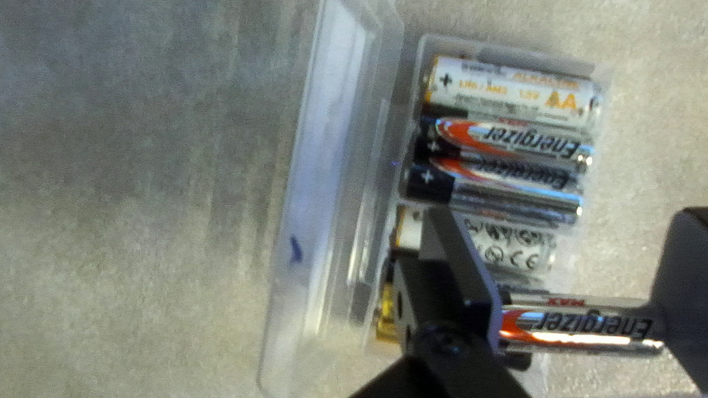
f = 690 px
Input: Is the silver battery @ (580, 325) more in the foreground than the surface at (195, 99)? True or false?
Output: true
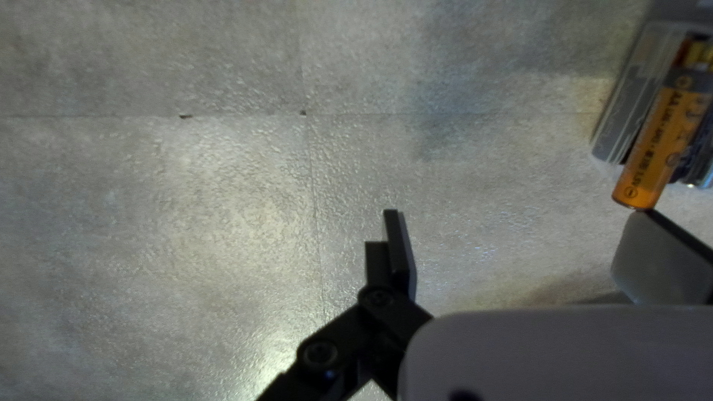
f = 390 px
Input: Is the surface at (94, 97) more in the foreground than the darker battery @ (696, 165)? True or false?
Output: false
